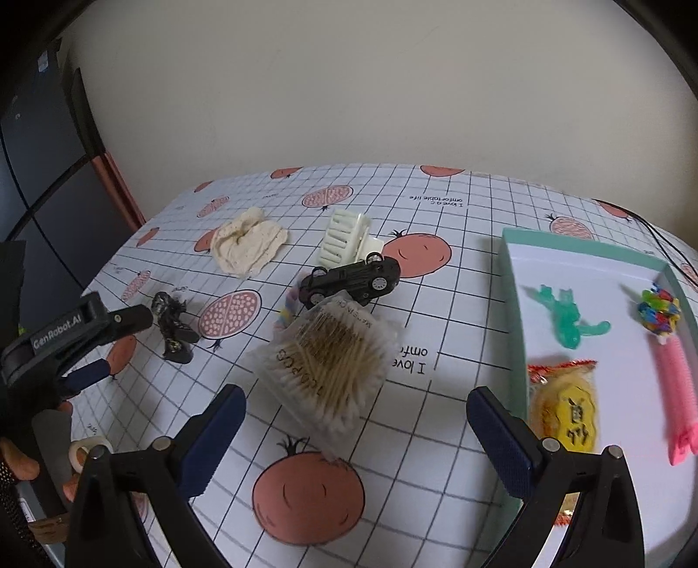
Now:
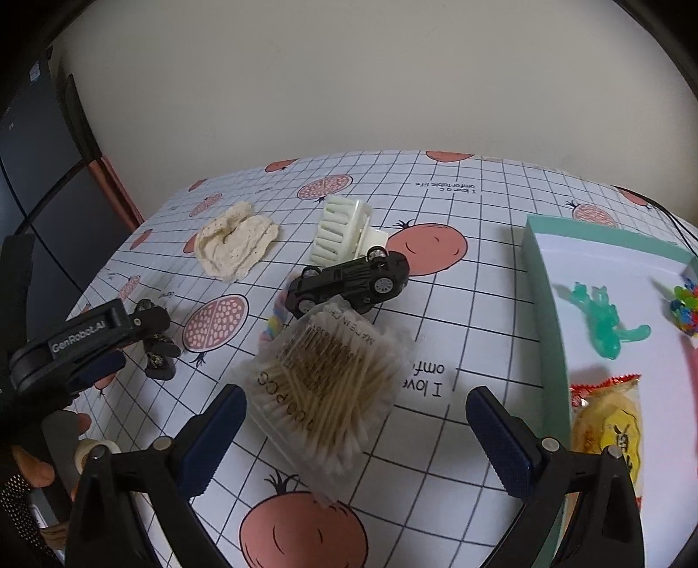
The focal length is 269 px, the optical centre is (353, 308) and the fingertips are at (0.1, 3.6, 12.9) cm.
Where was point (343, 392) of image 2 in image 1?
[346, 365]
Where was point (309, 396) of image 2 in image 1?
[319, 368]
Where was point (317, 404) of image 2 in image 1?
[326, 374]
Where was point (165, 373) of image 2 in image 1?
[183, 357]
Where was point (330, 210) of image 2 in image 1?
[336, 221]
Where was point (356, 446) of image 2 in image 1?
[356, 410]
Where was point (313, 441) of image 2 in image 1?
[321, 405]
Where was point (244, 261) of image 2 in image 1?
[257, 261]
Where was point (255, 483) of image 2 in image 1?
[268, 447]
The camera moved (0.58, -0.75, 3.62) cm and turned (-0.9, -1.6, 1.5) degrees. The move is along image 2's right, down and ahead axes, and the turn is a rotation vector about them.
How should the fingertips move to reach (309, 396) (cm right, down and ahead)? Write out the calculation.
Match in image 1: (319, 368)
Lens distortion: small
Corrected for the turn = (319, 368) rotated by (0.9, 1.6, -1.5) degrees = (328, 364)
Shift in y = 364 - 396 = -32 px
Pixels from centre = 364 - 308 = 56 px
Depth = (focal length * move down - pixels from centre * move ahead) / shift = (269 * (-0.75) - 56 * 3.62) / (-32) = (-201.75 - 202.72) / (-32) = -404.47 / (-32) = 12.6 cm
Right of the camera ~ -2.2 cm
Down from the camera ~ 4.3 cm
Offset = (right, down, depth) - fingertips = (-2.2, 4.3, 12.6) - (0.1, 3.6, 12.9) = (-2.3, 0.7, -0.3) cm
Between the fingers? maybe
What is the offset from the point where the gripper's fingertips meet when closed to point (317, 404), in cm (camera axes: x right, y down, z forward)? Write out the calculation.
Match in image 1: (326, 374)
Lens distortion: too large to triangulate
Depth ~ 11.5 cm
Right of the camera ~ -1.6 cm
Down from the camera ~ 4.3 cm
Offset = (right, down, depth) - fingertips = (-1.6, 4.3, 11.5) - (0.1, 3.6, 12.9) = (-1.7, 0.7, -1.4) cm
Between the fingers? yes
